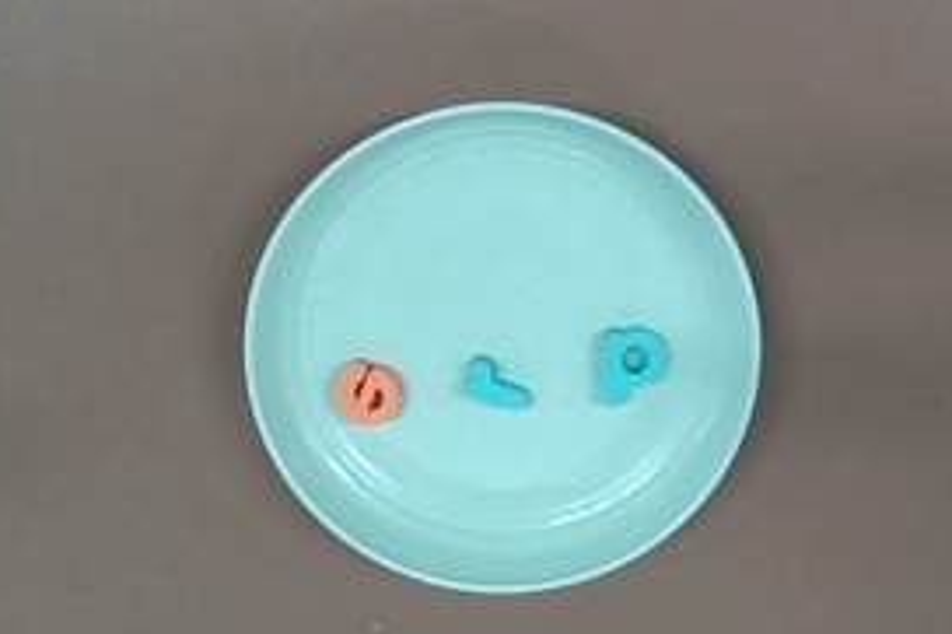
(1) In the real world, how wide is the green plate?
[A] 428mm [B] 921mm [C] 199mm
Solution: C
